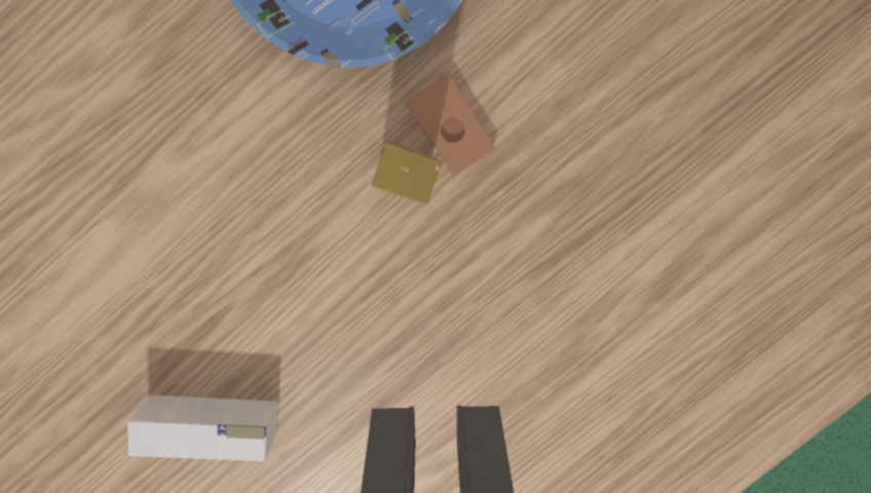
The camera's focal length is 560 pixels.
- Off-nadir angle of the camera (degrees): 11
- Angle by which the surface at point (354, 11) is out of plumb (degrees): 90
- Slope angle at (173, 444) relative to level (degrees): 0
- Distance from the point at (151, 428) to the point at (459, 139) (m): 0.310
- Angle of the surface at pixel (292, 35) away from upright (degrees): 58
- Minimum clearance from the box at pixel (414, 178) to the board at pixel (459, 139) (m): 0.005
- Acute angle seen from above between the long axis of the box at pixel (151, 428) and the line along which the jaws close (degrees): 6
